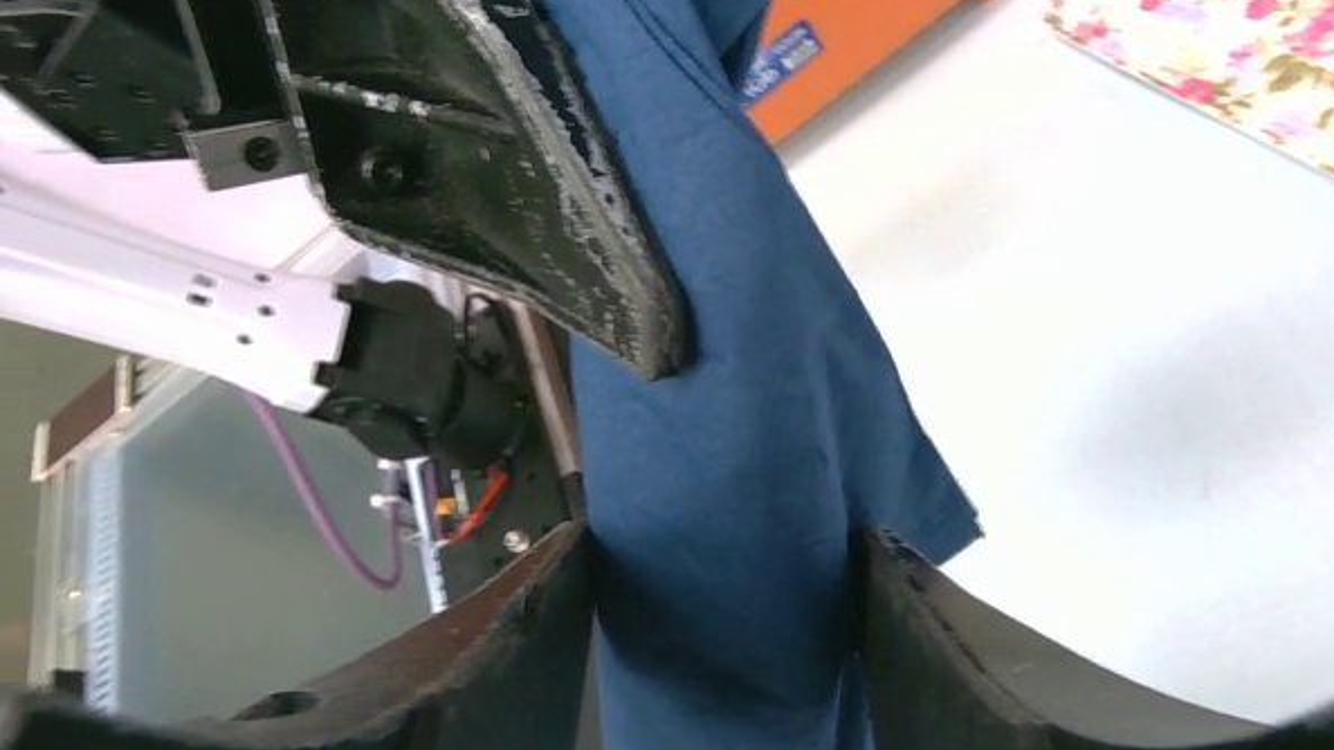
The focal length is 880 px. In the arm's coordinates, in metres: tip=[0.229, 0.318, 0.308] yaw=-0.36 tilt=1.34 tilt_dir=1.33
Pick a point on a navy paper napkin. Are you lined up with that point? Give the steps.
Navy paper napkin: at (742, 412)
Spot straight below the gripper: (721, 537)
Gap right in the picture ≈ 0.023 m
Gap up in the picture ≈ 0.002 m
Picture right, in the arm's axes = (cos(yaw), sin(yaw)) = (cos(-0.36), sin(-0.36)) = (0.936, -0.352)
Picture up, in the arm's axes = (-sin(yaw), cos(yaw)) = (0.352, 0.936)
Move = gap right * picture right + gap up * picture up = 0.023 * (0.936, -0.352) + 0.002 * (0.352, 0.936) = (0.022, -0.006) m
Goal = tip + move = (0.229, 0.318) + (0.022, -0.006) = (0.251, 0.312) m
Distance to move = sqrt(0.022^2 + (-0.006)^2) = 0.023 m
Lined up (within 0.02 m)? 0.023 >= 0.02, so no
